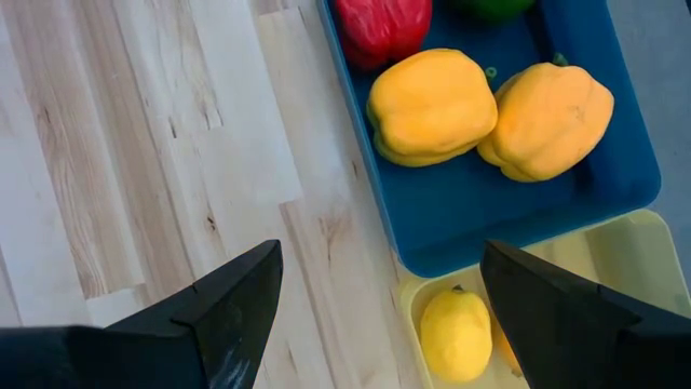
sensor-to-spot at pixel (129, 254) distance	26 cm
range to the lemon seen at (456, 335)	24 cm
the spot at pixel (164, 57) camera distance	27 cm
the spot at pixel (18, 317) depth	25 cm
